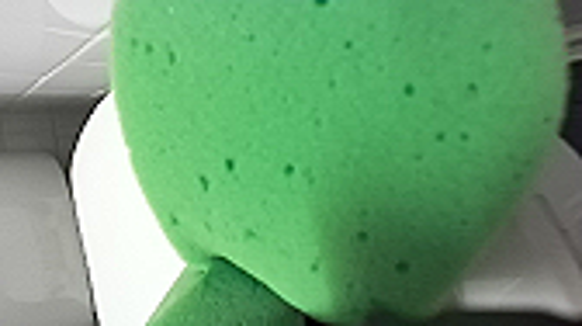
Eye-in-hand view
Q: What's the distance from my viewpoint to the spot at pixel 53,275?
A: About 44.4 centimeters
Q: distance from camera to the spot at pixel 84,306?
A: About 46.1 centimeters
Q: Is the spot at pixel 67,310 less than 22 centimeters out from the lens? Write 1 for yes and 0 for no.
A: 0
Q: How far away from the viewer does the spot at pixel 46,227 sit?
A: About 44.9 centimeters
Q: Distance of the spot at pixel 32,282 from the lens?
A: About 42.9 centimeters
Q: Please estimate how far the spot at pixel 53,234 lies from the spot at pixel 19,192.
A: About 7.7 centimeters
Q: For this image, determine the depth of the spot at pixel 53,234.
A: About 45.1 centimeters
